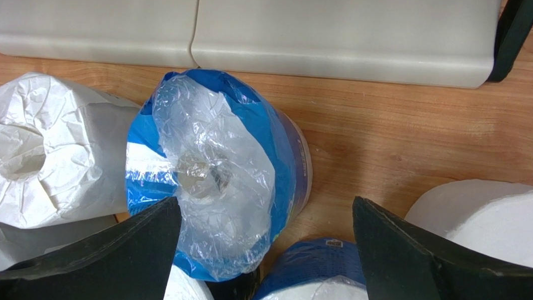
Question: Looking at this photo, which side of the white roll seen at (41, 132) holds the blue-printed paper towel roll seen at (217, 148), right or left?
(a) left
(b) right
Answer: (b)

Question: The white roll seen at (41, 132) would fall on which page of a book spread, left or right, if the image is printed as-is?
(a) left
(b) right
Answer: (a)

